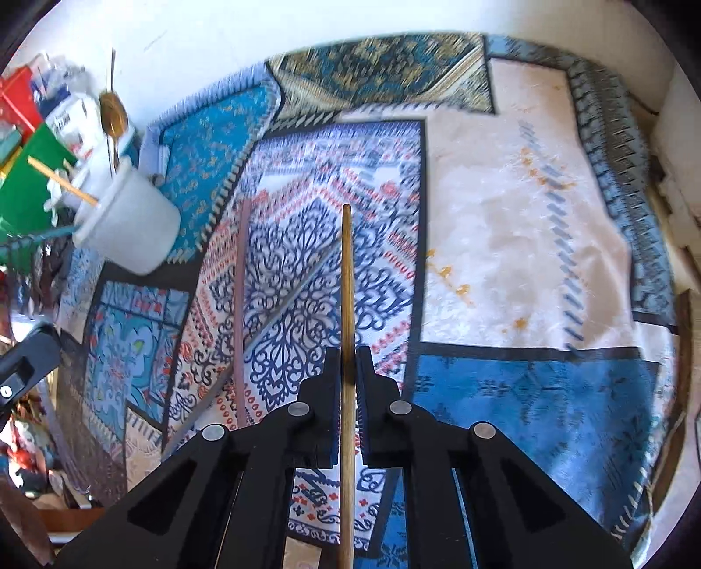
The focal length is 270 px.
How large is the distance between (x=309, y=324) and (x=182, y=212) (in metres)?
0.196

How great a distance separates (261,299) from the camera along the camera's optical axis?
176mm

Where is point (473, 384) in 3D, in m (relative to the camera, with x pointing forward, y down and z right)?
(0.125, 0.050, 0.069)

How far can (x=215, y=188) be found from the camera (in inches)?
9.31

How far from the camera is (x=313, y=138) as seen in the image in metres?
0.224

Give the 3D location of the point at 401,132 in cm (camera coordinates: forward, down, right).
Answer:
(20.1, -13.5, 5.1)

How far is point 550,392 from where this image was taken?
10.9cm

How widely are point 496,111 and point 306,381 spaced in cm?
27.8

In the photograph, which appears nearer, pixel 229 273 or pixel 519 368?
pixel 519 368

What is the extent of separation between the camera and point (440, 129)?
7.50 inches

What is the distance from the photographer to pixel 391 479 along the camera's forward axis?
0.386ft

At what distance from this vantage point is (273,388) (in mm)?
153

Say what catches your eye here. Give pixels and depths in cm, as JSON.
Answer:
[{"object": "brown wooden chopstick", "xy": [346, 280], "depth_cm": 13.9}]

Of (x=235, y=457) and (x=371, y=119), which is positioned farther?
(x=371, y=119)

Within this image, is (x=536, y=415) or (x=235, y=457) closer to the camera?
(x=235, y=457)

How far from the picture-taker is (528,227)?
0.145 metres

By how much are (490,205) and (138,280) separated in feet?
1.066

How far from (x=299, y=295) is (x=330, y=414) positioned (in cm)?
10.3
